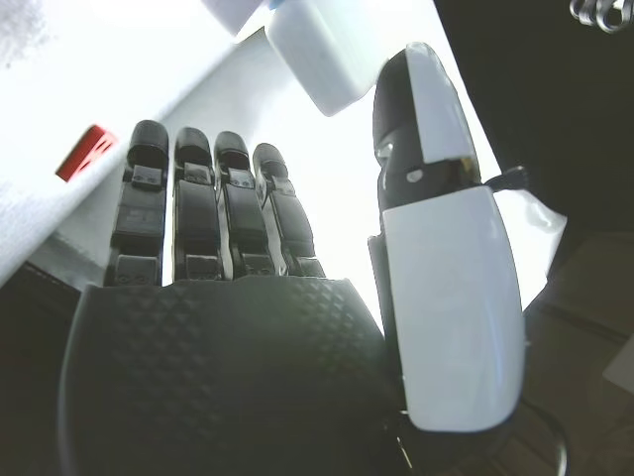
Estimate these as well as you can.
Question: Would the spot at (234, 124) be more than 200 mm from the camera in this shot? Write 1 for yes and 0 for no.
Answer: 1

